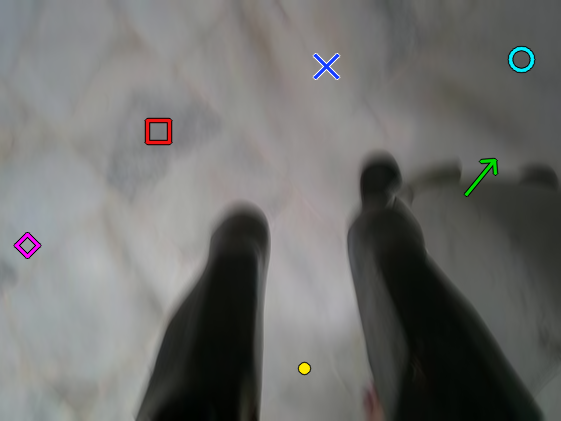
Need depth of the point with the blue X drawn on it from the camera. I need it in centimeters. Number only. 57
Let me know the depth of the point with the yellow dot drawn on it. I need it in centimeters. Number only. 65
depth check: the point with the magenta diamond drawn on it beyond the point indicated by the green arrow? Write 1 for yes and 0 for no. 1
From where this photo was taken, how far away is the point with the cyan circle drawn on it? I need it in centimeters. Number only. 53
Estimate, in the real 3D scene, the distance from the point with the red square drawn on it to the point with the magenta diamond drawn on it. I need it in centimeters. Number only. 36
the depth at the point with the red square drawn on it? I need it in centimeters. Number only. 63
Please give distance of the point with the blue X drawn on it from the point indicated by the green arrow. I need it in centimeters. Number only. 30
